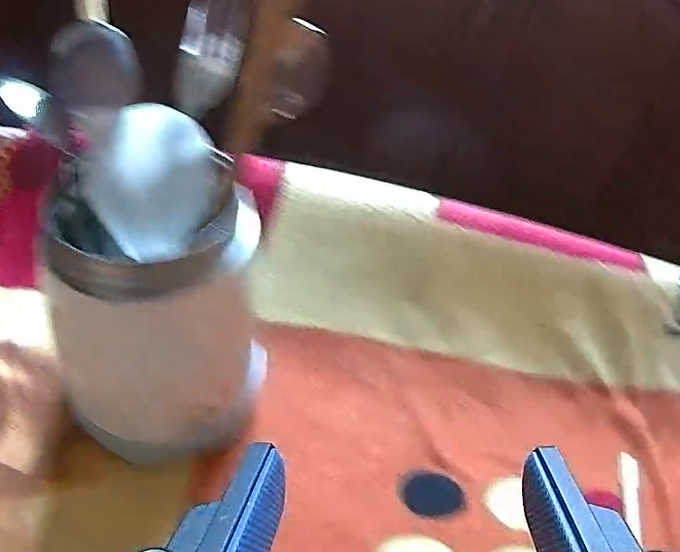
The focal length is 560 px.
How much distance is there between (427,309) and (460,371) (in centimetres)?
4.2

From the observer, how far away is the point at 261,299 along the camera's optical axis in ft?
1.071

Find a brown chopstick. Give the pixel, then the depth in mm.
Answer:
(278, 0), 177 mm

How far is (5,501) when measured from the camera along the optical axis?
222 mm

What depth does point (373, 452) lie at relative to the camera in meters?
0.281

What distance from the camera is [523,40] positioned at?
85.7 cm

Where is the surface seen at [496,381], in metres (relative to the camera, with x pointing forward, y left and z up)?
(0.321, -0.093, -0.063)

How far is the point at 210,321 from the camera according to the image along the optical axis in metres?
0.210

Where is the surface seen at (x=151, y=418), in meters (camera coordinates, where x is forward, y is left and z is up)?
(0.229, 0.084, -0.061)

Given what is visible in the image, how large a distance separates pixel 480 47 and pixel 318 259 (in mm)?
720

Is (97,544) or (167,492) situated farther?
(167,492)

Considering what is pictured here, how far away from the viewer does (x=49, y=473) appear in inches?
9.38

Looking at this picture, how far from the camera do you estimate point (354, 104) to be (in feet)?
3.333

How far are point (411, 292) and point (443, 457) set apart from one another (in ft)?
0.334

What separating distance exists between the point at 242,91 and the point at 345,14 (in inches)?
31.64

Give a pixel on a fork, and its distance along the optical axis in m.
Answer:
(215, 41), 0.224 m

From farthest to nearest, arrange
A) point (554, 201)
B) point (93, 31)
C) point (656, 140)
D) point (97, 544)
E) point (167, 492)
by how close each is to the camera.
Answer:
point (554, 201) > point (656, 140) > point (167, 492) > point (97, 544) > point (93, 31)

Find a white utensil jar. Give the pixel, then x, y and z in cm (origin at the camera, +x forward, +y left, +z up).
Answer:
(156,343), at (20.2, 7.0, -2.4)

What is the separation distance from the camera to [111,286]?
18.2 cm

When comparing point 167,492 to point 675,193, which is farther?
point 675,193
